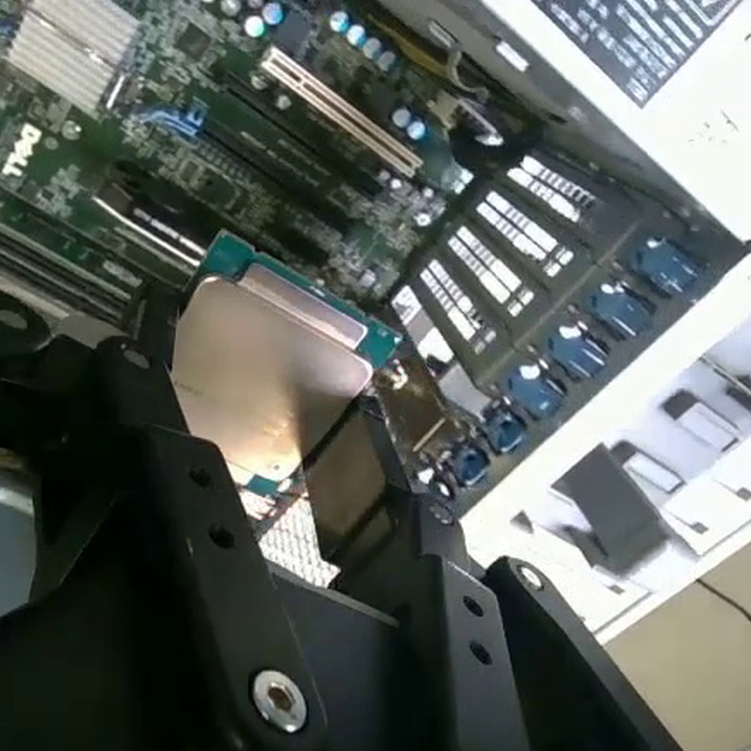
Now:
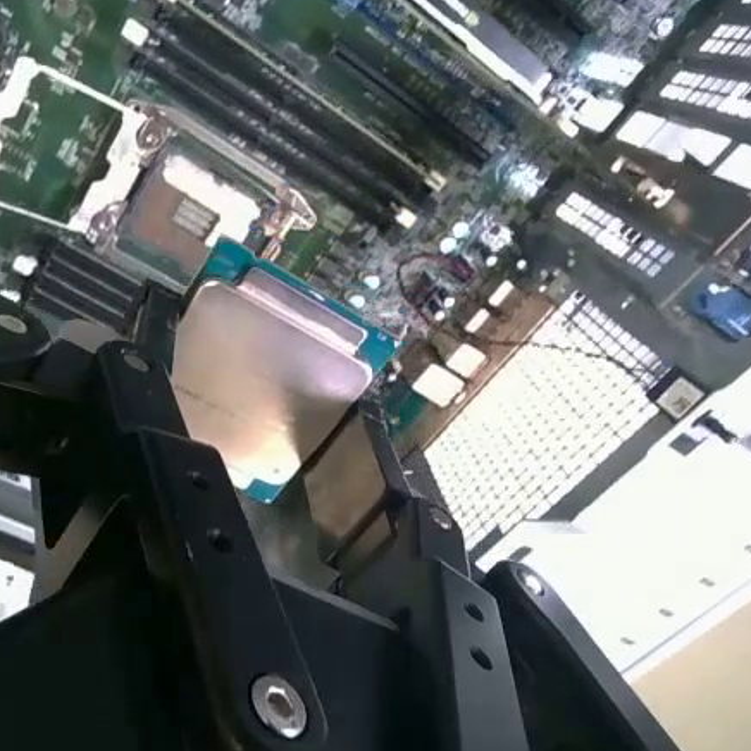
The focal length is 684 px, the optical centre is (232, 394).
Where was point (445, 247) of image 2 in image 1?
hidden
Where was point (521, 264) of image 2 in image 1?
hidden
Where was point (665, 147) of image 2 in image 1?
[411, 331]
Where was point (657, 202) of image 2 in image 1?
[394, 384]
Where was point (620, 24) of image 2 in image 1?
[383, 218]
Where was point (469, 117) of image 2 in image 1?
hidden
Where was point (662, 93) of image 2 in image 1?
[419, 277]
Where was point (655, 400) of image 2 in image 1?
hidden
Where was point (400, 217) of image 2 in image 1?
hidden
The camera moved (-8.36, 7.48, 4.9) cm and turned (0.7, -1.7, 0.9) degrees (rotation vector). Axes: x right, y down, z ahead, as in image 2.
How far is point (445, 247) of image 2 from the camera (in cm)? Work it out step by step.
Same point in image 1: hidden, so can't triangulate
Depth by eye ≈ 33.5 cm
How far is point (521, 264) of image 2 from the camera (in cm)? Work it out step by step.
Same point in image 1: hidden, so can't triangulate
Depth by eye ≈ 33.7 cm
